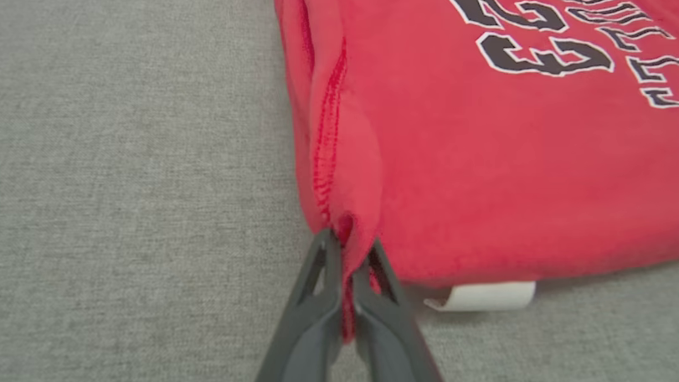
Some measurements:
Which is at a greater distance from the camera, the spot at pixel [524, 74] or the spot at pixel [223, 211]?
The spot at pixel [524, 74], by depth.
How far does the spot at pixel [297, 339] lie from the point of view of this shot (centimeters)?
I'd say 7.0 cm.
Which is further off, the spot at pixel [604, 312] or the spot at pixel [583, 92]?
I think the spot at pixel [583, 92].
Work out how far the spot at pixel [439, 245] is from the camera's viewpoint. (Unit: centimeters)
Depth: 14.1 cm.
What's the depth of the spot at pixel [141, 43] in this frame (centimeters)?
It's roughly 21.7 cm from the lens.
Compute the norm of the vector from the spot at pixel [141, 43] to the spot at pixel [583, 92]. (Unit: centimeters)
They're about 23.4 cm apart.
